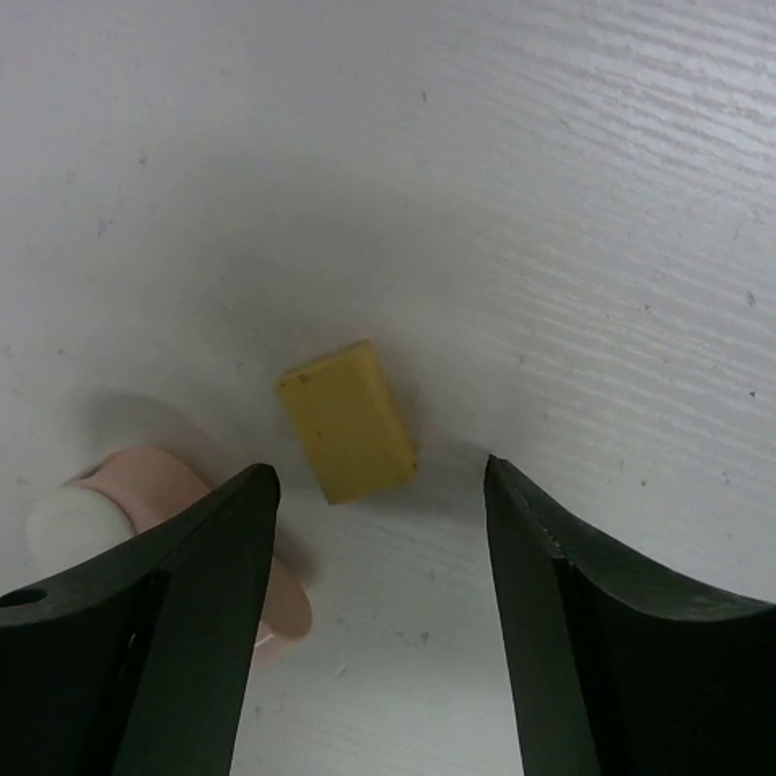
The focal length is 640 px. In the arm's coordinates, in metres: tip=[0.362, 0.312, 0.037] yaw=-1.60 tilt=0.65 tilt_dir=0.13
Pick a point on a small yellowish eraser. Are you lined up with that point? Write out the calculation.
Small yellowish eraser: pixel (340, 403)
Spot straight below the gripper: (380, 474)
Offset right in the picture: about -0.008 m
Offset up in the picture: about 0.018 m
Picture right, in the arm's axes = (cos(yaw), sin(yaw)) = (cos(-1.60), sin(-1.60)) = (-0.029, -1.000)
Picture up, in the arm's axes = (-sin(yaw), cos(yaw)) = (1.000, -0.029)
Move = offset right * picture right + offset up * picture up = -0.008 * (-0.029, -1.000) + 0.018 * (1.000, -0.029) = (0.018, 0.007) m
Target = tip + move = (0.362, 0.312) + (0.018, 0.007) = (0.380, 0.319) m
Distance to move = sqrt(0.018^2 + 0.007^2) = 0.019 m
Lined up (within 0.02 m)? 0.019 < 0.02, so yes
